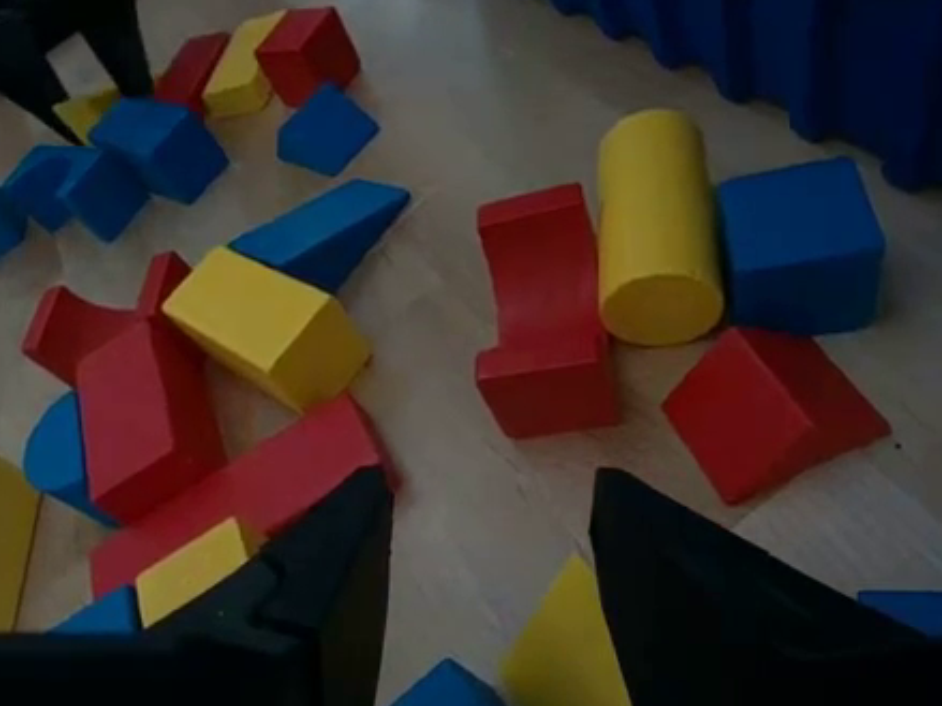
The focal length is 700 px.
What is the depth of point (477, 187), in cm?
24.9
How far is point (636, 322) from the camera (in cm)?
17.7
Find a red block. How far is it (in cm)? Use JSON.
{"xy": [767, 410], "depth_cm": 14.8}
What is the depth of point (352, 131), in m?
0.287
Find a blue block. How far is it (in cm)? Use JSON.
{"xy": [801, 226], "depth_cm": 15.5}
